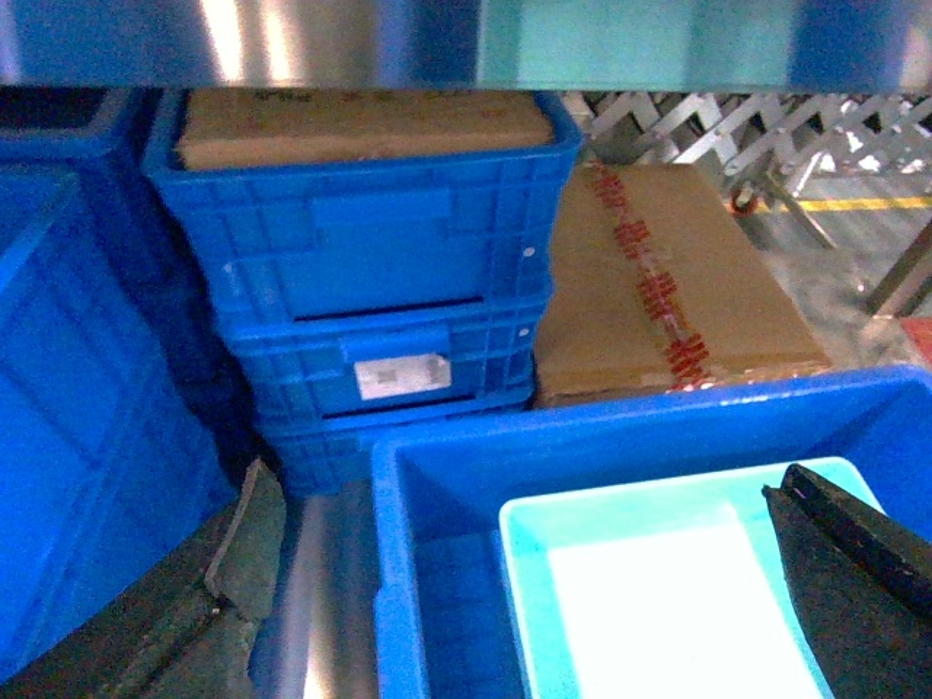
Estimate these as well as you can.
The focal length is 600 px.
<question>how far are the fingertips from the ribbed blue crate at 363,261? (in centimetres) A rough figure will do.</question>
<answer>43 centimetres</answer>
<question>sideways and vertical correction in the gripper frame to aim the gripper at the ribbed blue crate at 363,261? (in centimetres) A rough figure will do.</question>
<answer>10 centimetres left, then 11 centimetres down</answer>
